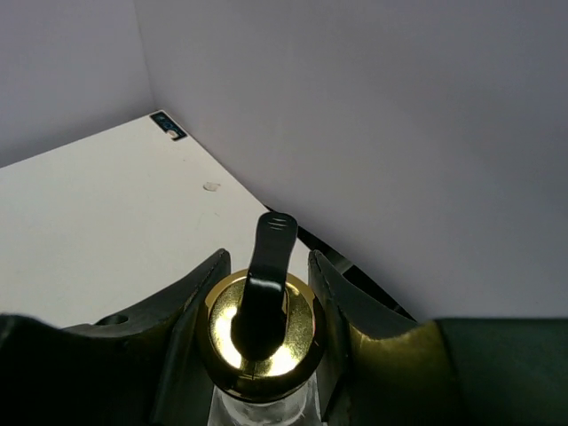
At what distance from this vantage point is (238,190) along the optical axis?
2.223ft

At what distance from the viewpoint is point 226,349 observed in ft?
0.279

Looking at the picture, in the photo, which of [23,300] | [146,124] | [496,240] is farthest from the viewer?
[146,124]

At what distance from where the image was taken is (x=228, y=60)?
1.865ft

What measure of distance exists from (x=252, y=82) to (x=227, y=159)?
201 millimetres

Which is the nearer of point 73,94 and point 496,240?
point 496,240

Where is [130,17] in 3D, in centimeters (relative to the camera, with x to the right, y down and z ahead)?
(-30.1, -39.2, 67.0)

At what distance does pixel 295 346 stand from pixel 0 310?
571mm

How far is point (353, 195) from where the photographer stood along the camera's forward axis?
0.522 m

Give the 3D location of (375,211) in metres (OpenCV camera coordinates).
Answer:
(0.133, -0.010, 0.505)

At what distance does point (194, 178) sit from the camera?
68.2 cm

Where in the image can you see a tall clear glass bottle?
(257, 355)

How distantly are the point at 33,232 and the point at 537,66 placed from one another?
0.699 meters

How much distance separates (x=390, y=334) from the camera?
0.204 feet

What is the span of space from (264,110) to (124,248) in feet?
1.055

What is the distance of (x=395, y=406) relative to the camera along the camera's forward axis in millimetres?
49

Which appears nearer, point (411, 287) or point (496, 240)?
point (496, 240)

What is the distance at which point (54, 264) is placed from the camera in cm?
53.5
